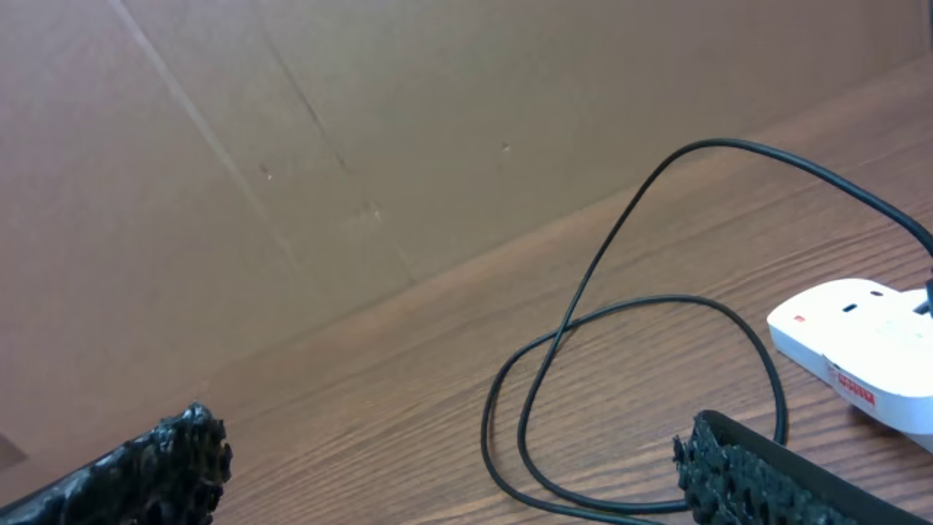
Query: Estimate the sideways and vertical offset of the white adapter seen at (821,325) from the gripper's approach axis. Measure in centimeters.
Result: 20.5cm right, 7.5cm down
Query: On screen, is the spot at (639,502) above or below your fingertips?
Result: below
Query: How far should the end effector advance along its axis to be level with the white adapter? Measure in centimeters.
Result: 15.9cm
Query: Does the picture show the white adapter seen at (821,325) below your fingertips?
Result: no
